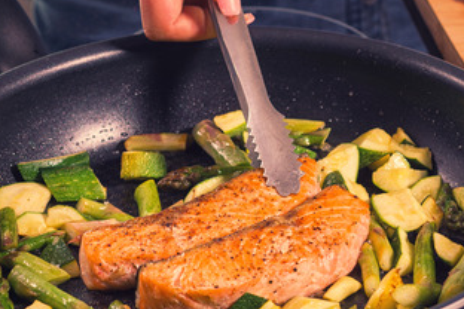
i need the depth for the salmon fillet at (x=183, y=226)
(in cm)

69.2

